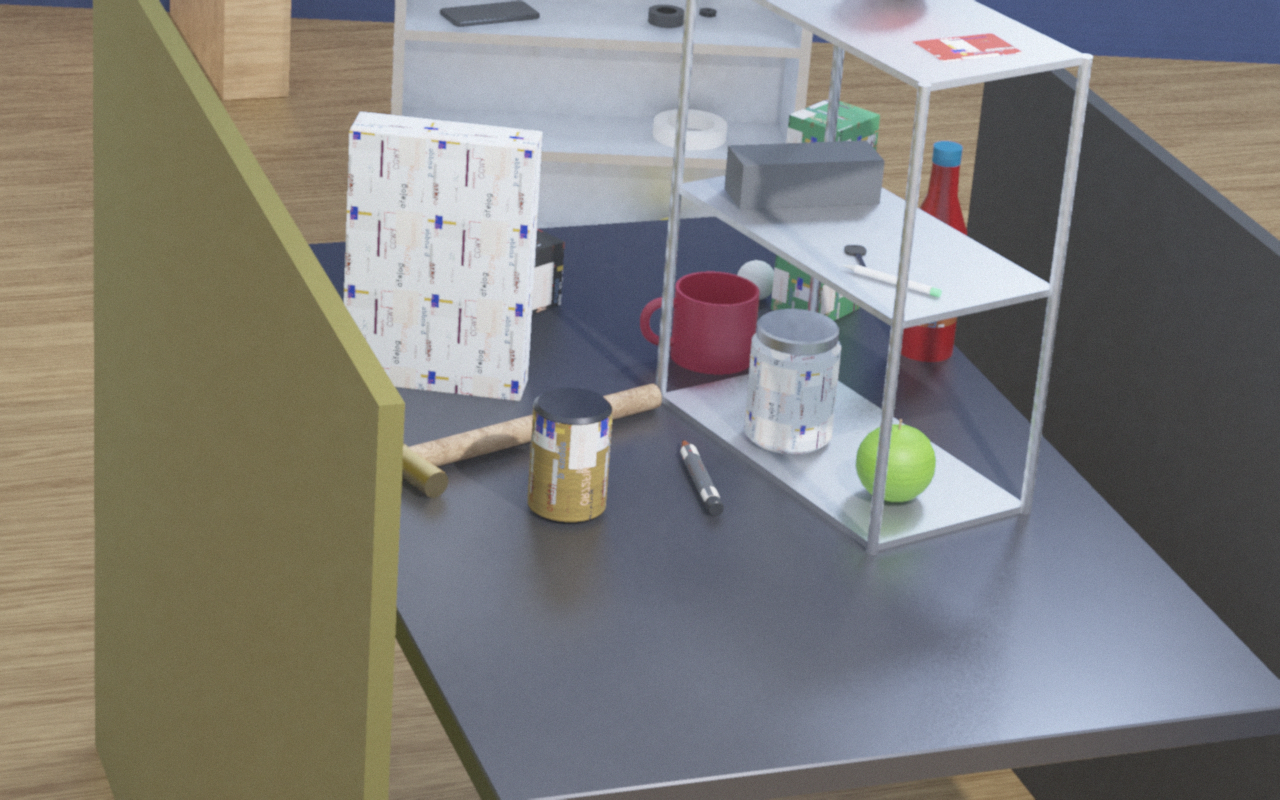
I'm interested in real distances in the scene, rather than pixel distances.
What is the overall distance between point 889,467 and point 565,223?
225.1 centimetres

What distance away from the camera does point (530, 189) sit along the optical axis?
10.591 ft

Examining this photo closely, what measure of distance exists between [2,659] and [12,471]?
499mm

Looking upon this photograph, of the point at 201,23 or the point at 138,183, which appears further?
the point at 201,23

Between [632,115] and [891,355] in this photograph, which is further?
[632,115]

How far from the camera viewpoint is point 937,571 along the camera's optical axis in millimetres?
3063

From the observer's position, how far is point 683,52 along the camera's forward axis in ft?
10.454

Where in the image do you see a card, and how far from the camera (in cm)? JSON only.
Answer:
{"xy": [967, 47], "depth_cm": 298.1}

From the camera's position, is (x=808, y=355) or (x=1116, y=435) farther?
(x=1116, y=435)

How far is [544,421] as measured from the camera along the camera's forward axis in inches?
120.37

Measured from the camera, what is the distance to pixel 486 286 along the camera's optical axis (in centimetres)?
327.8

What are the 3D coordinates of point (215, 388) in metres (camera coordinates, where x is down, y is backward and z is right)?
(-0.010, -3.018, -0.387)

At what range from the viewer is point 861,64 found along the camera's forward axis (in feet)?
20.179

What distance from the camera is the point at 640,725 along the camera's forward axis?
9.121ft

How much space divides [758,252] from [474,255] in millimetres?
539

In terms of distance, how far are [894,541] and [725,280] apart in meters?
0.468

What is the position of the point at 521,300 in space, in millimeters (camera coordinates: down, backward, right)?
(-98, -3280, -117)

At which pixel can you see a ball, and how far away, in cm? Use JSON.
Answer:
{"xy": [759, 276], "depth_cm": 356.9}

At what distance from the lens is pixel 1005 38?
9.886ft
